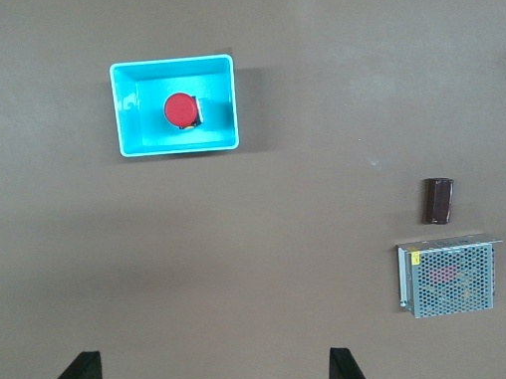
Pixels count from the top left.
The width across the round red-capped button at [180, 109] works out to 4 centimetres.
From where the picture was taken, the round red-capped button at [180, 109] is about 45 centimetres away.
